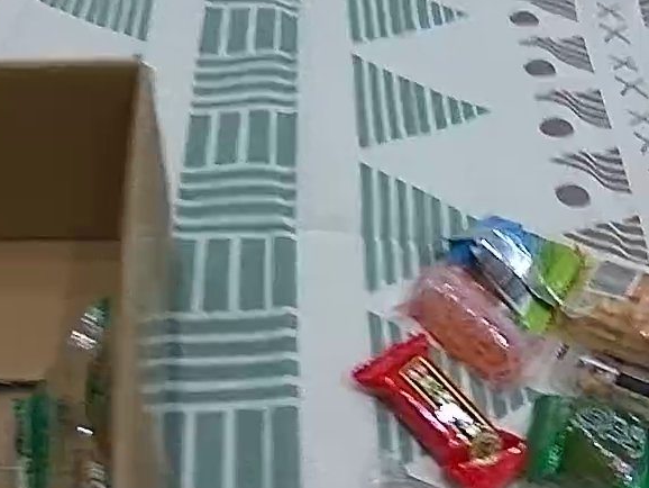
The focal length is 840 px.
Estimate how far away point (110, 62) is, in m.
0.267
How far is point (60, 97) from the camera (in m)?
0.272
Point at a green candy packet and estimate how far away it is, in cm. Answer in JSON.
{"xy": [587, 445], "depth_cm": 30.0}
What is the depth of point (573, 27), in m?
0.496
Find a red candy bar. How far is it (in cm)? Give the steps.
Position in the image: (482, 455)
Endpoints: (383, 352), (510, 481)
Size in the image = √((510 − 383)² + (481 − 352)²) = 181 px
Actual size ≈ 7.0 cm
Distance = focal length × actual size ÷ size in the image = 840 × 7.0 ÷ 181 = 32.5 cm
